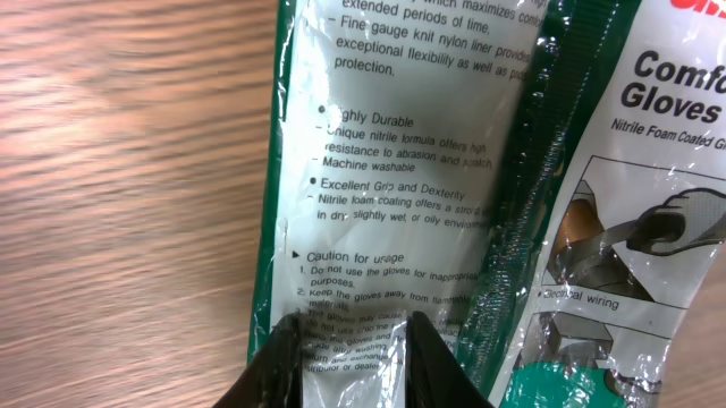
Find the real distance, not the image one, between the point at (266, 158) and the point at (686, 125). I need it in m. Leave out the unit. 0.10
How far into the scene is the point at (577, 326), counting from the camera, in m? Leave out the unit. 0.11
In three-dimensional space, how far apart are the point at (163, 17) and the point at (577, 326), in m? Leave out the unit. 0.13
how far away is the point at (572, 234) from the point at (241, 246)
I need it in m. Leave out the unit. 0.09
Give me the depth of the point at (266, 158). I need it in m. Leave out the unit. 0.09
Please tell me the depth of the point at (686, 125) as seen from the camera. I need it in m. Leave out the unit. 0.09
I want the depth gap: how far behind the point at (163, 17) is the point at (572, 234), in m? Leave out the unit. 0.02
